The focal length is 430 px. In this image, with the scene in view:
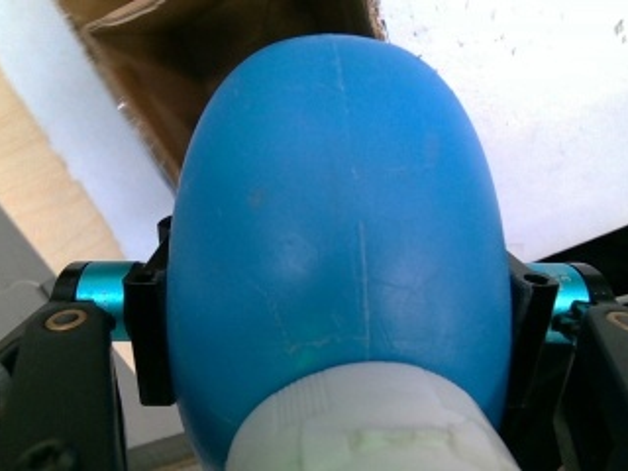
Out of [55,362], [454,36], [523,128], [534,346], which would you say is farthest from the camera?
[523,128]

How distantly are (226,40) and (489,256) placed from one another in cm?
27.0

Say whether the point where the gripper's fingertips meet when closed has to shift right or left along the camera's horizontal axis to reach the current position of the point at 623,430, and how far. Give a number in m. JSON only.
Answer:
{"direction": "right", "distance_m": 0.040}

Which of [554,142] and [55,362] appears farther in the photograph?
[554,142]

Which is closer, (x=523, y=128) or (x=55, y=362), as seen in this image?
(x=55, y=362)

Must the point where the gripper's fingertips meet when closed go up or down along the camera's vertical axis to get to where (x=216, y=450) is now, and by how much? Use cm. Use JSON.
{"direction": "down", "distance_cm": 2.8}

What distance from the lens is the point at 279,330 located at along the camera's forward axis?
65mm

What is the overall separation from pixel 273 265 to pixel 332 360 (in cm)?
1.7

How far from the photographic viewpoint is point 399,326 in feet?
0.216

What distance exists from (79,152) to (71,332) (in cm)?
29.5

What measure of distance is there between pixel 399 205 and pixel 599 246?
50.1cm

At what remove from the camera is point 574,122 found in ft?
1.108

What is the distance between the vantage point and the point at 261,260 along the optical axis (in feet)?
0.221

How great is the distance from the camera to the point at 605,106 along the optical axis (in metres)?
0.335

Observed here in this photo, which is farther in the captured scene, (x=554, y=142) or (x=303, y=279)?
(x=554, y=142)

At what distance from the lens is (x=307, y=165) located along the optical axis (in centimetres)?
7.0

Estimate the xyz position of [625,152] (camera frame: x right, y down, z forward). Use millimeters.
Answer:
(244, -66, 352)

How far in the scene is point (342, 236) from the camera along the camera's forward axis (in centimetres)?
6.8

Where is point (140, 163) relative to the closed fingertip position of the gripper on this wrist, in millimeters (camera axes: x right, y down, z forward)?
(-136, -63, 207)

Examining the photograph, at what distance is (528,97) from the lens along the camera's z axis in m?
0.326

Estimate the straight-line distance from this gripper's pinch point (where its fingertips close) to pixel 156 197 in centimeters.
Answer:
25.6

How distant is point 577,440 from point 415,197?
50 millimetres

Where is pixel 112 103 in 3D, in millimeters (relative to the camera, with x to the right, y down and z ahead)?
(-148, -97, 302)

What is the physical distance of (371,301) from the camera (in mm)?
66

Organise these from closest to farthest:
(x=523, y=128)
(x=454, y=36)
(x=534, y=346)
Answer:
1. (x=534, y=346)
2. (x=454, y=36)
3. (x=523, y=128)

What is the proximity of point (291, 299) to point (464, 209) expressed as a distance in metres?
0.033

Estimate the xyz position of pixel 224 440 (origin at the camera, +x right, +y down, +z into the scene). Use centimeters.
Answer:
(-1.4, 3.3, 6.7)
